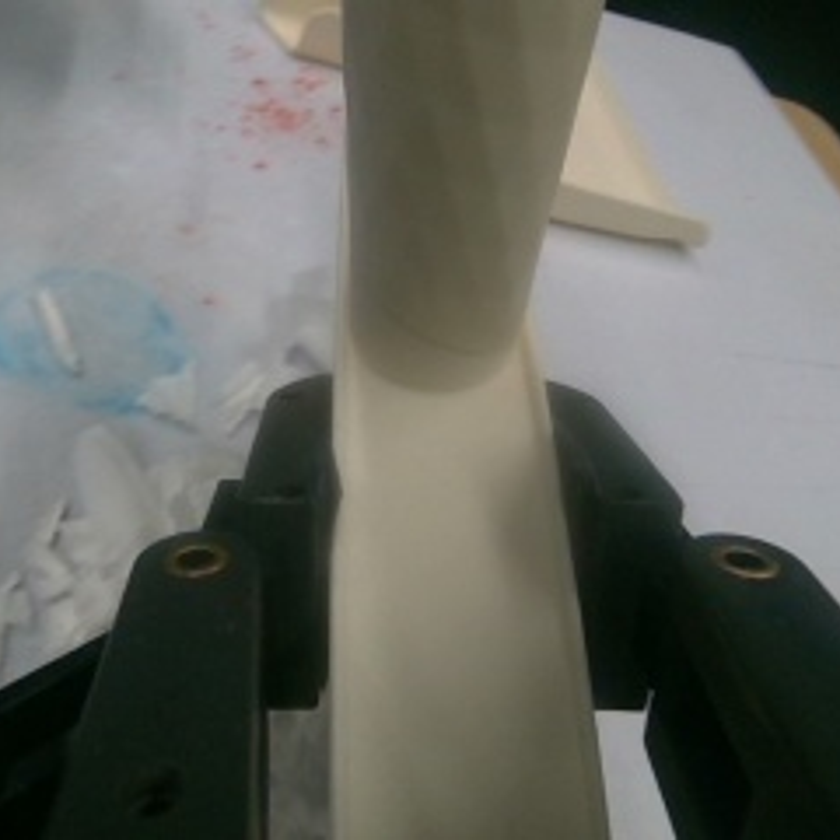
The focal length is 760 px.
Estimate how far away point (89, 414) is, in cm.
18.2
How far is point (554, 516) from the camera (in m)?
0.087
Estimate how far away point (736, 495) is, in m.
0.247
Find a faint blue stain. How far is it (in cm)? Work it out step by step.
Location: (124, 330)
Edges: (4, 299), (174, 373)
Size in pixels = √((174 - 4)² + (373 - 299)²) = 185 px
Actual size ≈ 4.7 cm
Distance from the camera = focal length · actual size / size in pixels = 760 · 4.7 / 185 = 19.3 cm
